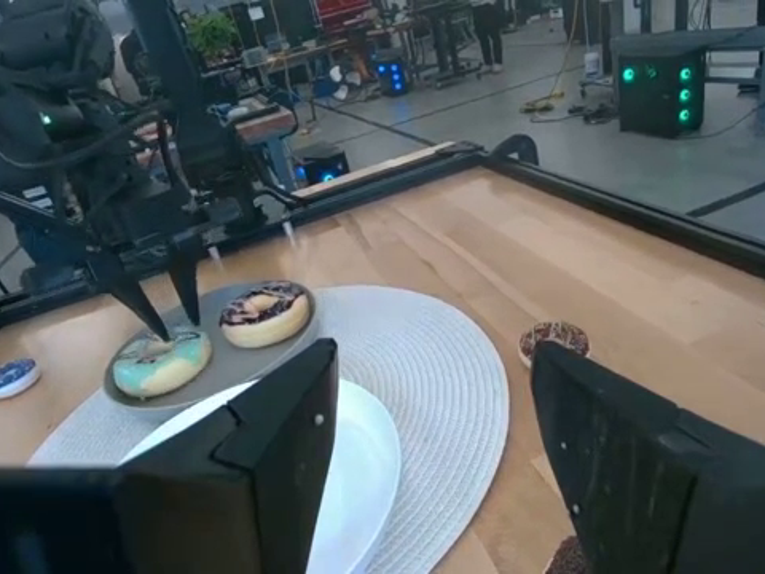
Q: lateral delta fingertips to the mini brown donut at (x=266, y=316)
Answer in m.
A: 0.119 m to the left
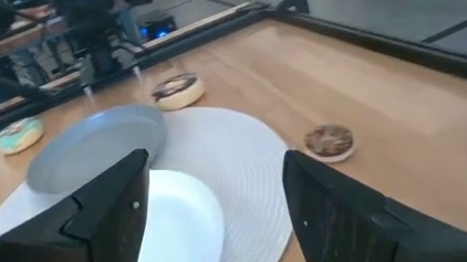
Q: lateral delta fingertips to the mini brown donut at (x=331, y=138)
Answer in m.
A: 0.132 m to the right
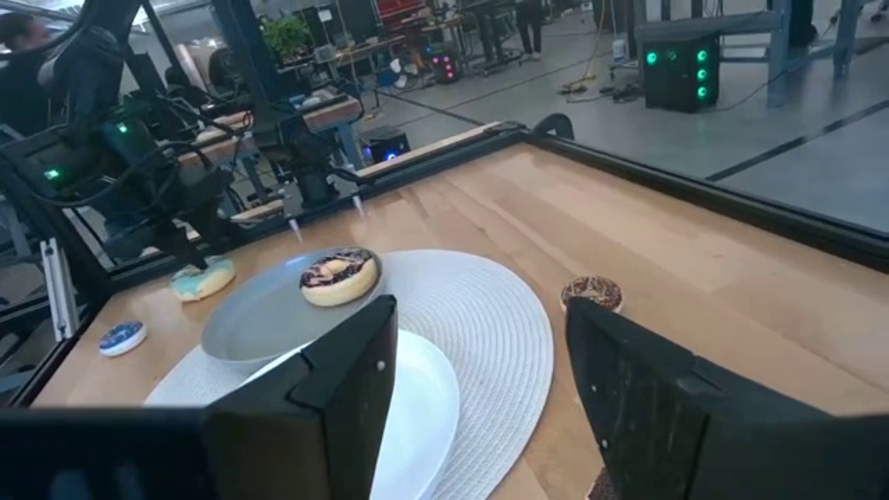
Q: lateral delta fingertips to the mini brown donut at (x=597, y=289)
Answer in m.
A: 0.114 m to the right
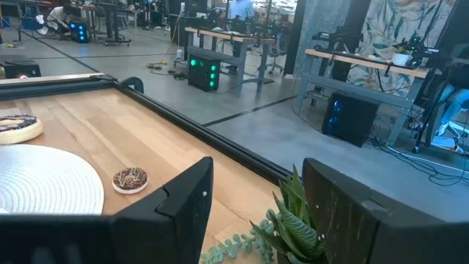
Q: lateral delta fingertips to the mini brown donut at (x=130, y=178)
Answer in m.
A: 0.162 m to the left
